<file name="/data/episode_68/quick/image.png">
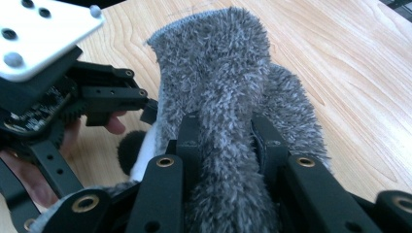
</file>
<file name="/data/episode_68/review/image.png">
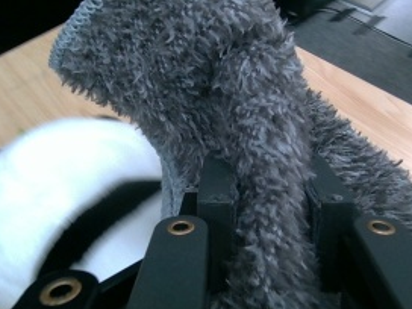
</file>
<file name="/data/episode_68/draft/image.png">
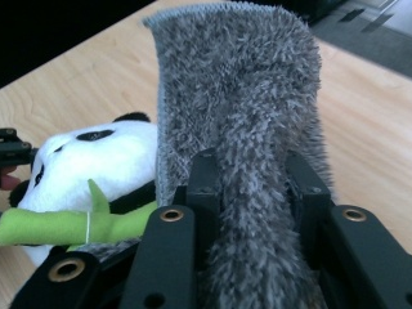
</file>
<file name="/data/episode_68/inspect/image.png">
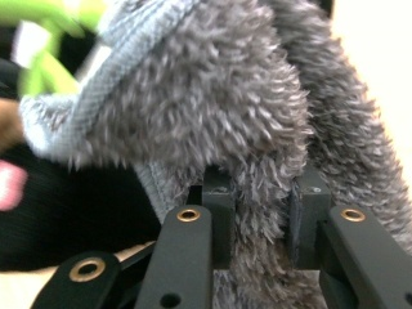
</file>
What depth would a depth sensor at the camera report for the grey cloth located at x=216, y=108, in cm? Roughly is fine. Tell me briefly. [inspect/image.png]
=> Depth: 8 centimeters.
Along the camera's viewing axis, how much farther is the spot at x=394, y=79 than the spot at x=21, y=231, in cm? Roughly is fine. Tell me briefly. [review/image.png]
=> Looks like 106 centimeters.
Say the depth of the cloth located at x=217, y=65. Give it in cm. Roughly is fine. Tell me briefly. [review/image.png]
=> I'd estimate 9 centimeters.
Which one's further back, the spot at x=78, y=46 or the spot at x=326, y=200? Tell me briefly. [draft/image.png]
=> The spot at x=78, y=46 is further away.
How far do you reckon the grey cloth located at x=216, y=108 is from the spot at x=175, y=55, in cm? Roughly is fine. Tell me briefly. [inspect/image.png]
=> Roughly 2 centimeters.
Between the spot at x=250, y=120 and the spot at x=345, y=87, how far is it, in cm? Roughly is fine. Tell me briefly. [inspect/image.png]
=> About 4 centimeters.
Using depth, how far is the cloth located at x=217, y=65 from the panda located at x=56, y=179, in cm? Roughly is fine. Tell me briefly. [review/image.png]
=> Around 15 centimeters, point to point.
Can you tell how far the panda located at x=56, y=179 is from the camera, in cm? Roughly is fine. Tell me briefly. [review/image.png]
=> The depth is 20 centimeters.
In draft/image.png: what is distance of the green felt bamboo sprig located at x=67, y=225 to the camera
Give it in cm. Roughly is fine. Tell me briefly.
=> Its depth is about 13 centimeters.
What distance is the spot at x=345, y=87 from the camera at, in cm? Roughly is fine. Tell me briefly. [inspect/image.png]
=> Around 9 centimeters.
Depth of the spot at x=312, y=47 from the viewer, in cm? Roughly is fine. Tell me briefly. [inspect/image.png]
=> About 8 centimeters.
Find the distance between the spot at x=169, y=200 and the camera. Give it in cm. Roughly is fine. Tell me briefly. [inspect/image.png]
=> Looks like 9 centimeters.
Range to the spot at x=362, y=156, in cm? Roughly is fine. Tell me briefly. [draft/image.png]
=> Depth: 27 centimeters.
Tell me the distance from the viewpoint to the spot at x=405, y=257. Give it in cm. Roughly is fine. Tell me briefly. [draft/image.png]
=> Roughly 6 centimeters.
